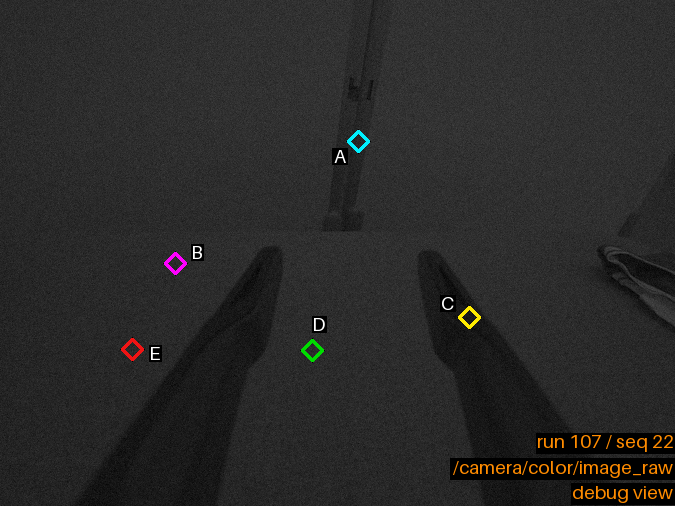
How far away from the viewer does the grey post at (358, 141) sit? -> roughly 25.8 inches
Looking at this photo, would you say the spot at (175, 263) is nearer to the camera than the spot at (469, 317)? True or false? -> false
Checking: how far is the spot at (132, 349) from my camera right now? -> roughly 8.6 inches
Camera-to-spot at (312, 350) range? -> roughly 9.3 inches
